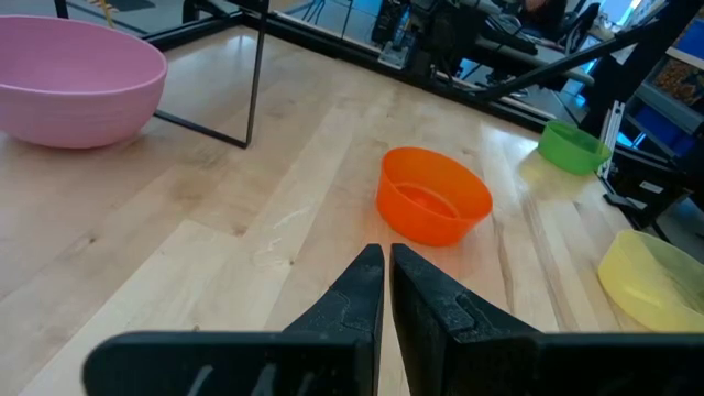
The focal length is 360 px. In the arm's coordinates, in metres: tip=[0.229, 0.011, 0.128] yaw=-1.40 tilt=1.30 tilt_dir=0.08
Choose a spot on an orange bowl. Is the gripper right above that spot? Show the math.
Orange bowl: pixel (433, 198)
Where the gripper would land: below the picture
Error right in the picture ~ 0.118 m
Error up in the picture ~ 0.245 m
Picture right, in the arm's axes = (cos(yaw), sin(yaw)) = (cos(-1.40), sin(-1.40)) = (0.170, -0.985)
Picture up, in the arm's axes = (-sin(yaw), cos(yaw)) = (0.985, 0.170)
Move = error right * picture right + error up * picture up = 0.118 * (0.170, -0.985) + 0.245 * (0.985, 0.170) = (0.261, -0.075) m
Target = tip + move = (0.229, 0.011) + (0.261, -0.075) = (0.490, -0.064) m
Length of the move = sqrt(0.261**2 + (-0.075)**2) = 0.272 m
Lined up (within 0.02 m)? 0.272 >= 0.02, so no
